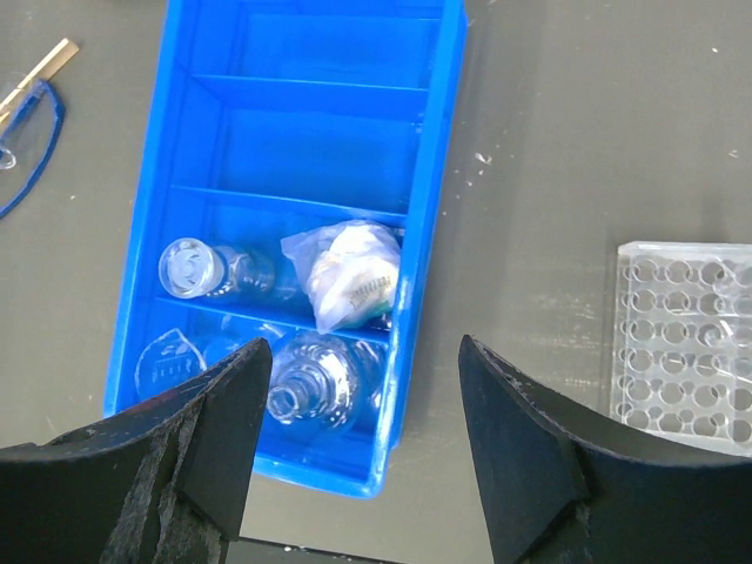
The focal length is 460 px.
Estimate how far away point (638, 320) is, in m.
0.32
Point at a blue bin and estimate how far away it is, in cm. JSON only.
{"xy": [301, 112], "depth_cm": 37.3}
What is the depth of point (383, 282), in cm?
31.5
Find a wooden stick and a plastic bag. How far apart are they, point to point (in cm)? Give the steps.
Wooden stick: at (64, 52), depth ≈ 43.0 cm
Plastic bag: at (346, 263), depth ≈ 32.1 cm
Gap across the image ≈ 34.2 cm
Depth gap = 43.0 - 32.1 = 10.9 cm
Distance = sqrt(gap across the image^2 + depth gap^2) = sqrt(34.2^2 + 10.9^2) = 35.9 cm
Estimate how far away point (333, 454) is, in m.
0.30
